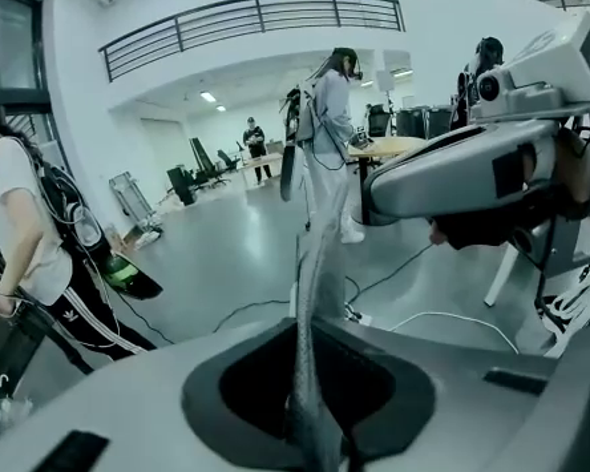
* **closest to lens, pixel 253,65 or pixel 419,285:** Pixel 419,285.
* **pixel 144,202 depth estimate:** 3.32 m.
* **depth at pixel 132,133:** 3.23 m.
